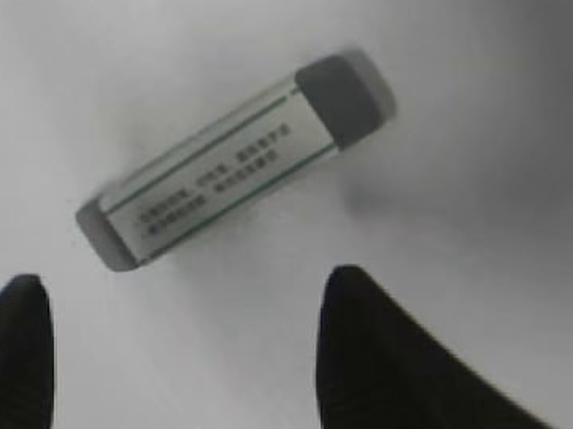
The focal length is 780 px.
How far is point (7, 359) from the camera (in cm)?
9.4
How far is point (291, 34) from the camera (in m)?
0.144
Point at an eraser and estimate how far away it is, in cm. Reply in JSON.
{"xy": [237, 161], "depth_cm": 14.4}
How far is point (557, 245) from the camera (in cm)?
14.7
